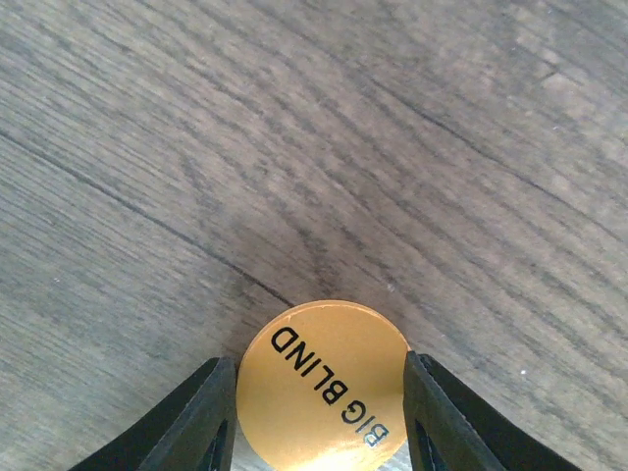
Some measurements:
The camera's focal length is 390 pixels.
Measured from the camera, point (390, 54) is 0.09m away.
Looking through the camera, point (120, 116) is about 0.09m away.
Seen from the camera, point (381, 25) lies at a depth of 0.09m.
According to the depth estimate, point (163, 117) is 0.09m from the camera.
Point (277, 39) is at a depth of 0.09m.
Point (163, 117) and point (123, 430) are 0.08m apart.
